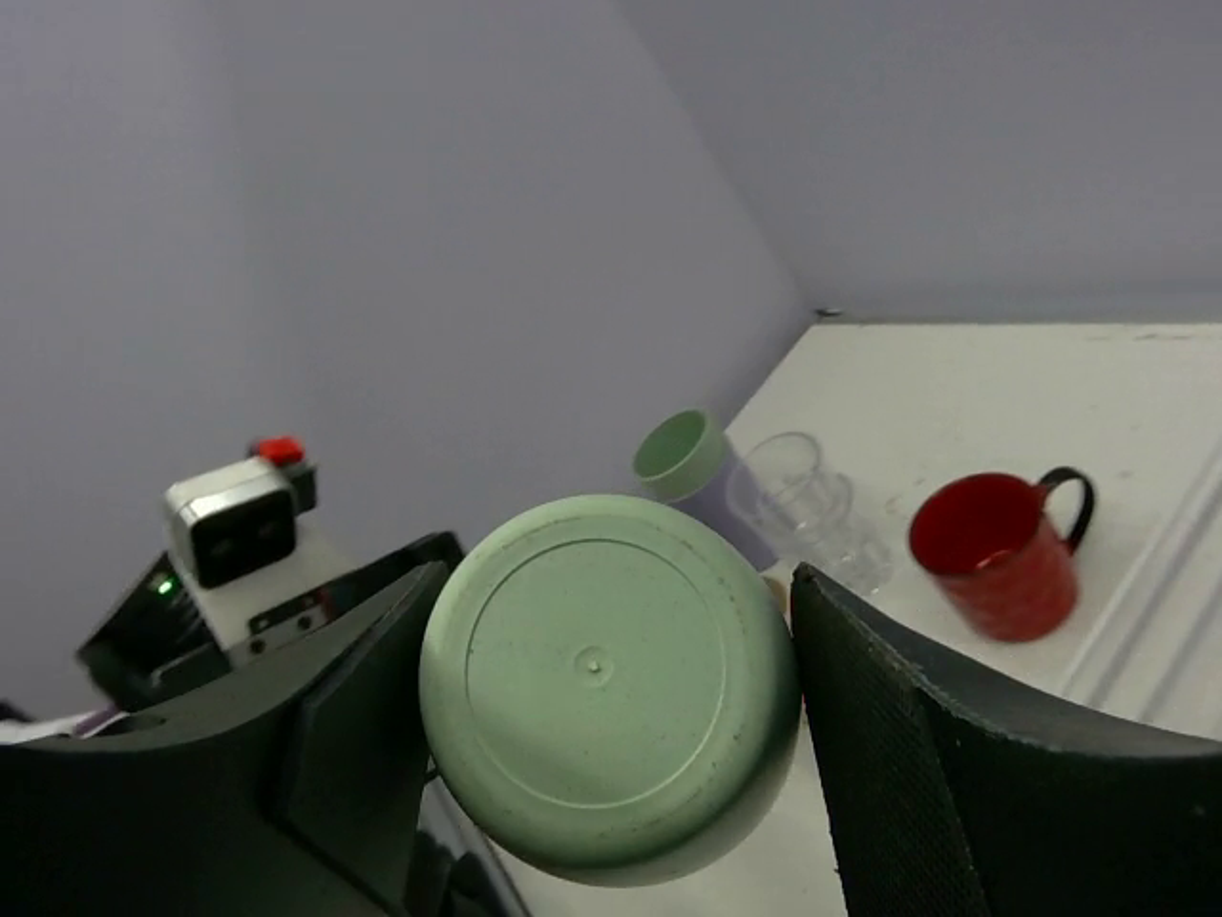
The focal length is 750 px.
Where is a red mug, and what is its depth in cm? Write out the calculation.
Location: (982, 535)
Endpoints: (1001, 474), (1001, 639)
Span in pixels = 639 - 474 = 165 px
Actual span: about 11.1 cm
Distance from the camera = focal length * actual span / span in pixels = 750 * 11.1 / 165 = 50.5 cm
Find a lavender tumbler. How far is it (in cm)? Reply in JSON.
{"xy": [684, 472], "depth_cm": 64.0}
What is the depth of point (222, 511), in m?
0.277
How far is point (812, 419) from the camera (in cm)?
83.9
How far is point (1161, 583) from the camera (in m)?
0.475
